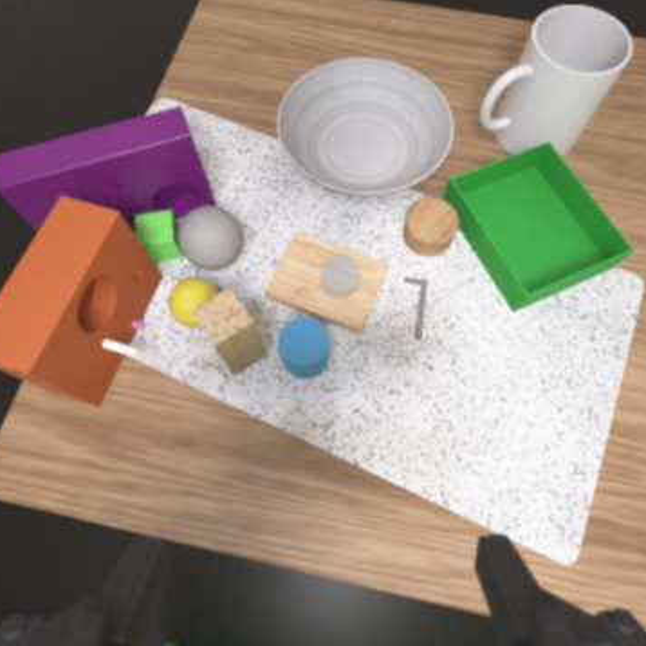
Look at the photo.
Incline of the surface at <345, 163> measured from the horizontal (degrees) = 0
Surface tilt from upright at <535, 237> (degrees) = 90
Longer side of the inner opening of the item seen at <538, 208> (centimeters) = 12.8
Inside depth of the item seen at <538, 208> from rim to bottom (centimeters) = 3.2
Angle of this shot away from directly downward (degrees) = 22
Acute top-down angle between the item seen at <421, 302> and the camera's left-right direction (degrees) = 80
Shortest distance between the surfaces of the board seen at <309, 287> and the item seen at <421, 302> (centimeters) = 1.6
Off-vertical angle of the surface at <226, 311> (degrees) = 90
